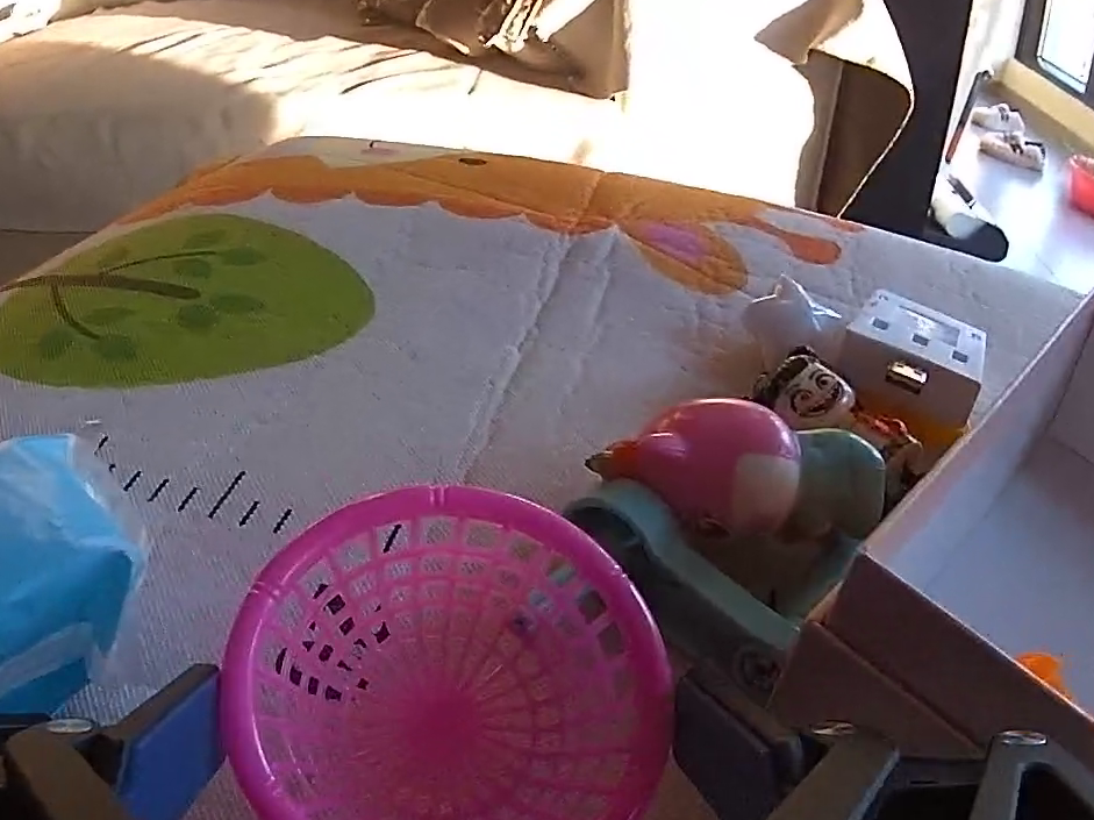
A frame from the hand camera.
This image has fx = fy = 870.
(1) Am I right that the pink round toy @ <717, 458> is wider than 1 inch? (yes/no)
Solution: yes
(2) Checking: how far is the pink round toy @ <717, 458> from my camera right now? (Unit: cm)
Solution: approximately 19.0 centimeters
